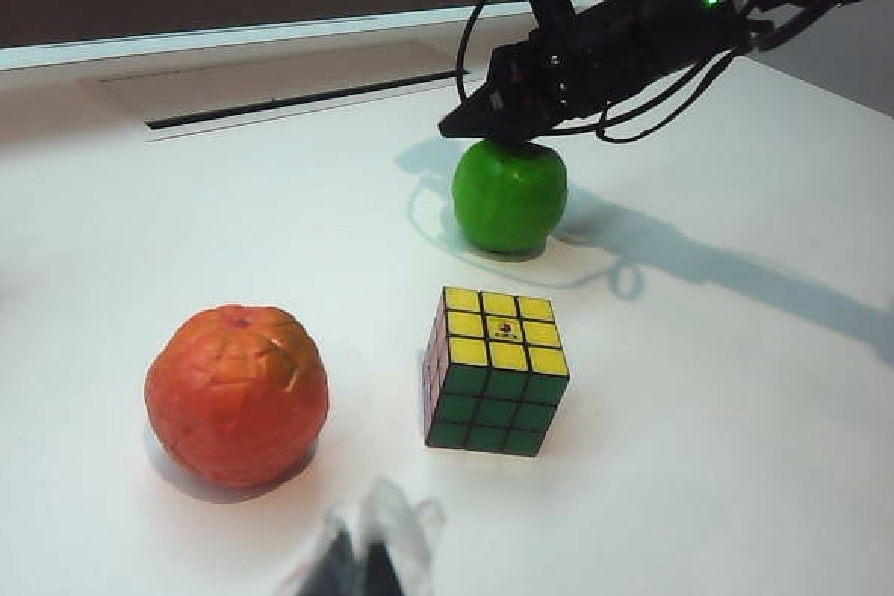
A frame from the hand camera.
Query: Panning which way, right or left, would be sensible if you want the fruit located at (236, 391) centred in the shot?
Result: Left.
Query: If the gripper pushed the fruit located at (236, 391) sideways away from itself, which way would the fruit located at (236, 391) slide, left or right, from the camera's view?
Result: Left.
